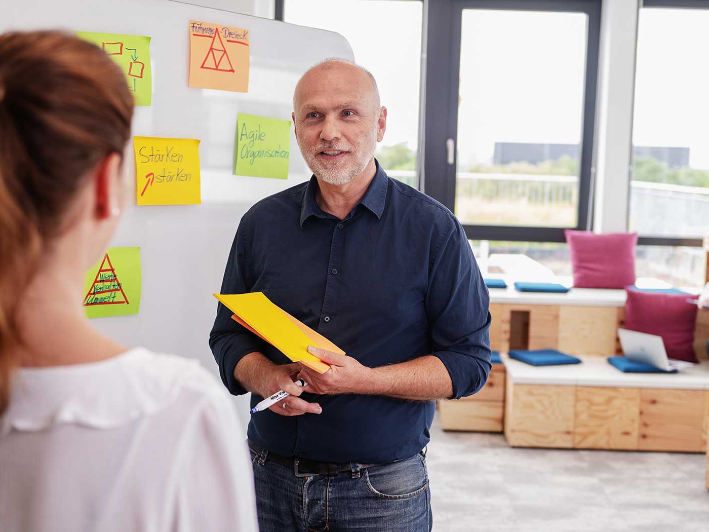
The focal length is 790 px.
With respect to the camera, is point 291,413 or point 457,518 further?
point 457,518

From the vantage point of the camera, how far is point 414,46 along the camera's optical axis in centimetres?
490

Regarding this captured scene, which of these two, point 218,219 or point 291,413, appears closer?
point 291,413

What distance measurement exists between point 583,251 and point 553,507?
1930 mm

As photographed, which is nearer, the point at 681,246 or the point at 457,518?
the point at 457,518

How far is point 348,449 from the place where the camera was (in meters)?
1.48

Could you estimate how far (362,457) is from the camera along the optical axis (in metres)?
1.48

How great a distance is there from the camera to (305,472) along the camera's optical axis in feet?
4.89

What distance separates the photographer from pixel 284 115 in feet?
6.80

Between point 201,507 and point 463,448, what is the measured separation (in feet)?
11.5

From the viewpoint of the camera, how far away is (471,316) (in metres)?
1.54

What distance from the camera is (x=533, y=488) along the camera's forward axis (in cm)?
345

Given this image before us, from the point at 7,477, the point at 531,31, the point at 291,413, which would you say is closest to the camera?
the point at 7,477

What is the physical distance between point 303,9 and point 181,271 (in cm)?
340

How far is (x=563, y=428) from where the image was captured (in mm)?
3968

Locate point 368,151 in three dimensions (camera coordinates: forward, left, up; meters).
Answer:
(1.58, -0.03, 0.23)

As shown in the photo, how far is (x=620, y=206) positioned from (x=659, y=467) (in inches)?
68.2

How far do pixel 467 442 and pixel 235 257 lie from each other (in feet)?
8.95

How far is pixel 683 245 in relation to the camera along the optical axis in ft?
16.2

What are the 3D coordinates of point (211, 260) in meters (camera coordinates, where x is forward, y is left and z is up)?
(1.96, 0.35, 0.01)

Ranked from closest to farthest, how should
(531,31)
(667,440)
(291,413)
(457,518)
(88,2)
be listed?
(291,413) → (88,2) → (457,518) → (667,440) → (531,31)

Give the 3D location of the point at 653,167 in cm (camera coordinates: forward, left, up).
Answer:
(499, -191, 63)

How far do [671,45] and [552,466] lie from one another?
2826 millimetres
